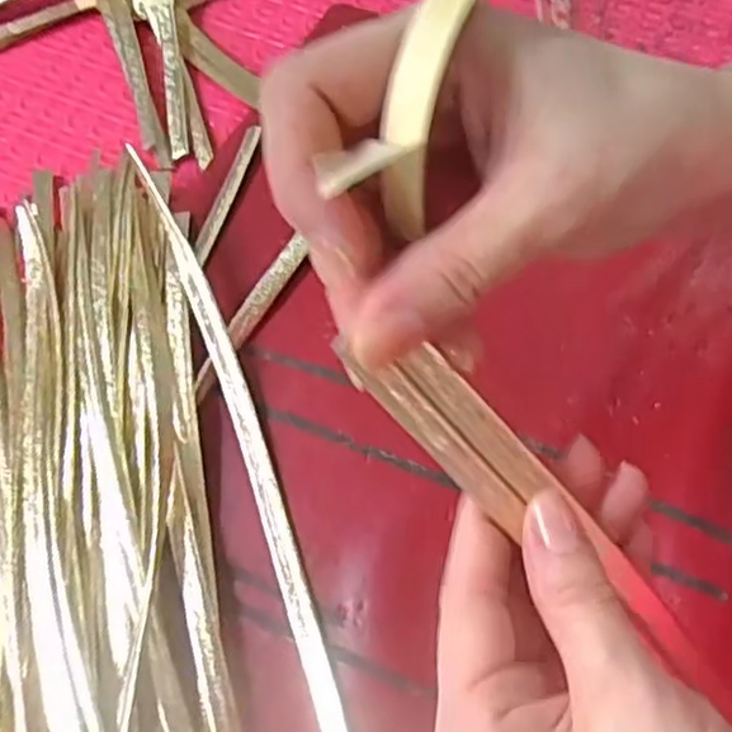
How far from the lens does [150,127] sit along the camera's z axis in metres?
0.442

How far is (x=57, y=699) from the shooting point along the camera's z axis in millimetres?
284

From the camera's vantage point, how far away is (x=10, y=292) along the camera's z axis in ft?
1.275

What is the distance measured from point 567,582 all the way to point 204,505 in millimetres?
178

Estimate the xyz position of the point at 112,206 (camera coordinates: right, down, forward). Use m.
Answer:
(-0.112, -0.071, 0.390)

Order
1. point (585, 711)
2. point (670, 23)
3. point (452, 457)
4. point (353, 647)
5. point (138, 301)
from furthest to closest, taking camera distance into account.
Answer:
point (670, 23) → point (138, 301) → point (353, 647) → point (452, 457) → point (585, 711)

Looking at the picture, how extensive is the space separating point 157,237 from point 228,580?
6.11 inches

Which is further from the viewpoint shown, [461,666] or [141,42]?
[141,42]

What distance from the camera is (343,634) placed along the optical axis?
29.7 centimetres

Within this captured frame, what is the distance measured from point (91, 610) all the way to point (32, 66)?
32.2 cm

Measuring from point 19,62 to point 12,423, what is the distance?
0.242 metres

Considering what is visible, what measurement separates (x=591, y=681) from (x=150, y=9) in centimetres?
43.5

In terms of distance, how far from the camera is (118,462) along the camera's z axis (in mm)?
327

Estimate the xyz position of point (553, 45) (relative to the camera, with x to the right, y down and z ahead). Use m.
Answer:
(0.040, -0.068, 0.171)

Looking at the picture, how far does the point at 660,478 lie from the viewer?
30.0cm

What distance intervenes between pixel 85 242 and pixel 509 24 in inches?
10.28

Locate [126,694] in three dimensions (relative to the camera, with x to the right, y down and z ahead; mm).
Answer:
(-80, 113, 287)

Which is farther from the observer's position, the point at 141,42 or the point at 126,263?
the point at 141,42

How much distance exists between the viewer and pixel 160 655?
0.293 metres

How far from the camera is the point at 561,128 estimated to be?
0.554ft

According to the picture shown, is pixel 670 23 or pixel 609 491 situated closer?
pixel 609 491

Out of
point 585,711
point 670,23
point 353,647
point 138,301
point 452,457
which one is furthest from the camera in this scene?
point 670,23

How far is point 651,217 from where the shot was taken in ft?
0.587
